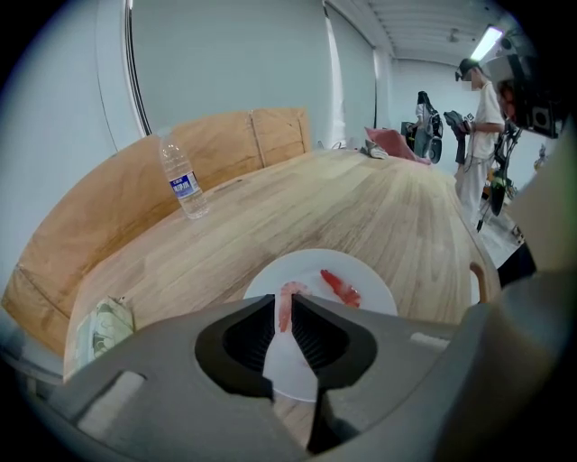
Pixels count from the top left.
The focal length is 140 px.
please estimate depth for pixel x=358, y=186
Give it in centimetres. ~33.1 centimetres.
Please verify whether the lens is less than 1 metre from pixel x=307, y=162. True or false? True.
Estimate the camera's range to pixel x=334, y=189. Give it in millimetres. ~334 millimetres.
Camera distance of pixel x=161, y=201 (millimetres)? ~388 millimetres.
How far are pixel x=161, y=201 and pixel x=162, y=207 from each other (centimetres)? ~2.0 centimetres.
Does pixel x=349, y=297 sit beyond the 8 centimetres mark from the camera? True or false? True.
